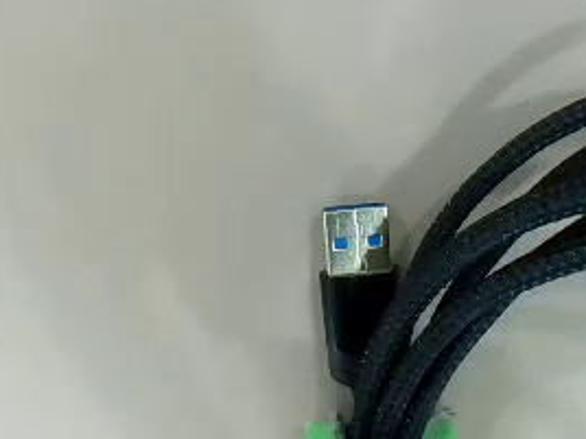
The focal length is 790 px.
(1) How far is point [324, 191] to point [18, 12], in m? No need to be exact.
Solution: Best guess: 0.07m.
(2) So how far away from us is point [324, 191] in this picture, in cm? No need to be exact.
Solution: Around 14cm.
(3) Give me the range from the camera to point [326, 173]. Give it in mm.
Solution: Approximately 143mm.
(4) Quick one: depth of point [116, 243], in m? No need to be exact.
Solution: Around 0.15m.
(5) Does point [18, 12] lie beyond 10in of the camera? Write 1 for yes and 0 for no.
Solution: 0
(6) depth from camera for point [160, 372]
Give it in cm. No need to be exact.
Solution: 16cm, roughly.
